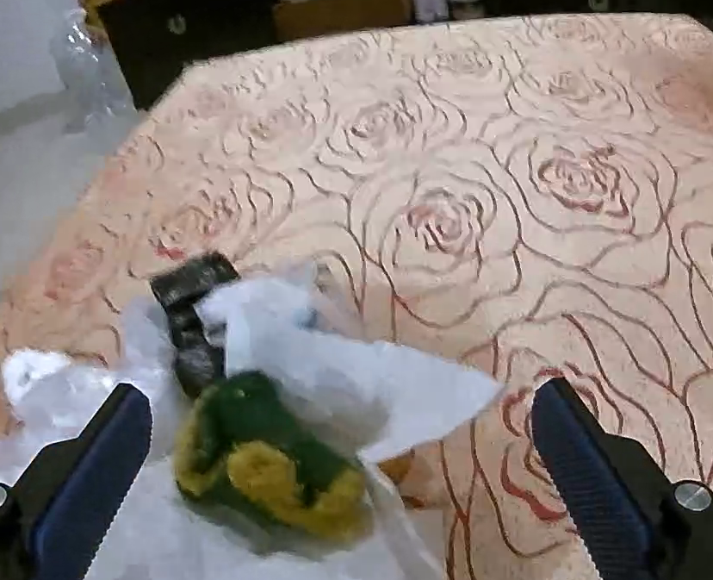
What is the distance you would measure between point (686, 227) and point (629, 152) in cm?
8.5

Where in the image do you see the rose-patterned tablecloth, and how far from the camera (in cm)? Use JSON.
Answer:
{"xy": [647, 243], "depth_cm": 26.0}

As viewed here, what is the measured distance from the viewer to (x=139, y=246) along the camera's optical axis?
0.350 m

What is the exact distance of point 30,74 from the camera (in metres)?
1.922

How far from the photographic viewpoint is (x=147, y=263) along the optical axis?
1.092 feet

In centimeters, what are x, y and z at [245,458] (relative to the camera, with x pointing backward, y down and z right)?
(-15.2, 5.1, -3.3)

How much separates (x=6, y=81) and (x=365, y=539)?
264.8 cm

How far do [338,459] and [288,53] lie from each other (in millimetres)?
552

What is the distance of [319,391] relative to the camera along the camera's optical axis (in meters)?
0.178

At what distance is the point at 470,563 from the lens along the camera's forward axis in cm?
16.8

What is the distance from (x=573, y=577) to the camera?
0.155 meters

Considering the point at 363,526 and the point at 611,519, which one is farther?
the point at 363,526

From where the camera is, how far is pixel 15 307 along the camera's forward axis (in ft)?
1.076

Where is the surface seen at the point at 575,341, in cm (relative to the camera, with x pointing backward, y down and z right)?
(-22.7, 2.5, 9.9)

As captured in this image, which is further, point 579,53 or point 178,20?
point 178,20

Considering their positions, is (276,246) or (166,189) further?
(166,189)

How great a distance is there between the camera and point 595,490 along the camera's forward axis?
0.084 m

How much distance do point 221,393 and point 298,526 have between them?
53 millimetres

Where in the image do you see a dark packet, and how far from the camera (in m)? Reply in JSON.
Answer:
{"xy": [185, 314], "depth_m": 0.220}
